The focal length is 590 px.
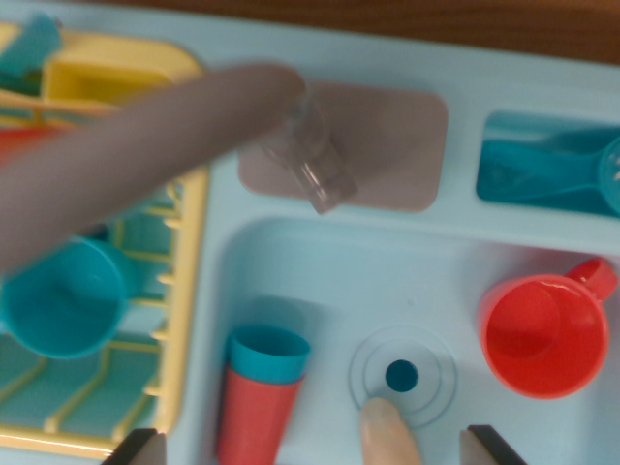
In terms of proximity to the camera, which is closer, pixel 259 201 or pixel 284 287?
pixel 259 201

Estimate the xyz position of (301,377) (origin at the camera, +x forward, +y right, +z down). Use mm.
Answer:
(303, -6, 71)

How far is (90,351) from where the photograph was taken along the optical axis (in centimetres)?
27.2

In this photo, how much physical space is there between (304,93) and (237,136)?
0.030 m

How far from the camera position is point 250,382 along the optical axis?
0.288 metres

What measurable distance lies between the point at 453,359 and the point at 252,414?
0.114m

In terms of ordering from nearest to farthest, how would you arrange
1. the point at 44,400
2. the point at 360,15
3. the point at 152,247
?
the point at 44,400
the point at 152,247
the point at 360,15

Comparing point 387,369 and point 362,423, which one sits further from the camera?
point 387,369

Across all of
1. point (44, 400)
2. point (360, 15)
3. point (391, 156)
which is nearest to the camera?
point (391, 156)

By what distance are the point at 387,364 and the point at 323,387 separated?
0.123 ft

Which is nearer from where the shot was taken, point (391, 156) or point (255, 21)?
point (391, 156)

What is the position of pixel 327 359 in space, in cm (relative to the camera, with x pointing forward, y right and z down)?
(32.8, 0.8, 6.7)

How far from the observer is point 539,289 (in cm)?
31.6

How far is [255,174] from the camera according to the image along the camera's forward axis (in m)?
0.241

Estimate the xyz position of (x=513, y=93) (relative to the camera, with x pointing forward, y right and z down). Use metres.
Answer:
(0.256, 0.086, -0.062)

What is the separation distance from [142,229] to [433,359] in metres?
0.174

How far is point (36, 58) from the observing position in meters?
0.252

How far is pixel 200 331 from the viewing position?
0.863ft

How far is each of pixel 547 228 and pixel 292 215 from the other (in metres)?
0.111

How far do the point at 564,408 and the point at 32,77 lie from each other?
0.317 m

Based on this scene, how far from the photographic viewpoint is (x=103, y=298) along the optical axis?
31.6 cm

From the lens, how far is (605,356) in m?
0.278

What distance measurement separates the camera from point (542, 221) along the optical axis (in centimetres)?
25.7
